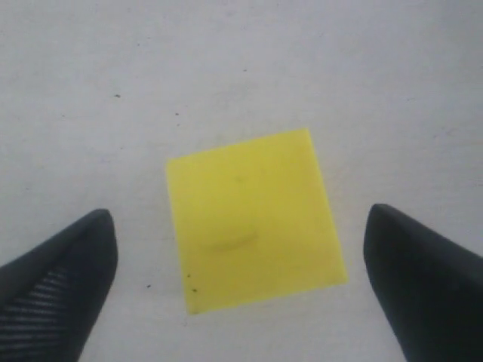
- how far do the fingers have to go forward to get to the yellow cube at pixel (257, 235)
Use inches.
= 0.8
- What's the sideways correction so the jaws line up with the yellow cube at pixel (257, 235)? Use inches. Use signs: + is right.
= 0.4
